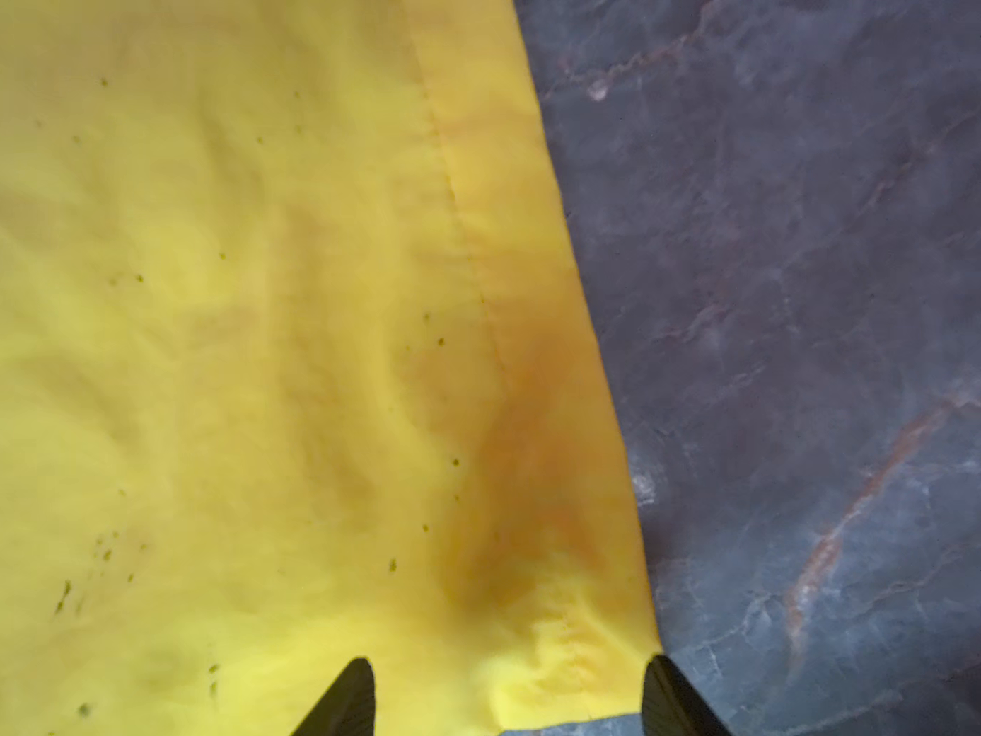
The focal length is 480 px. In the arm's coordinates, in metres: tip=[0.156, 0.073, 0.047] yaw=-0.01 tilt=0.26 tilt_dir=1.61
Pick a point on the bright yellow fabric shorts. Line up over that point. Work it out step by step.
Bright yellow fabric shorts: pixel (226, 440)
Spot straight below the gripper: (500, 594)
Error right in the picture ≈ -0.065 m
Error up in the picture ≈ 0.039 m
Picture right, in the arm's axes = (cos(yaw), sin(yaw)) = (cos(-0.01), sin(-0.01)) = (1.000, -0.010)
Picture up, in the arm's axes = (-sin(yaw), cos(yaw)) = (0.010, 1.000)
Move = error right × picture right + error up × picture up = -0.065 × (1.000, -0.010) + 0.039 × (0.010, 1.000) = (-0.065, 0.040) m
Goal = tip + move = (0.156, 0.073) + (-0.065, 0.040) = (0.091, 0.113) m
Distance to move = √((-0.065)² + 0.040²) = 0.076 m
Lined up before moving (within 0.02 m)? 0.076 ≥ 0.02, so no
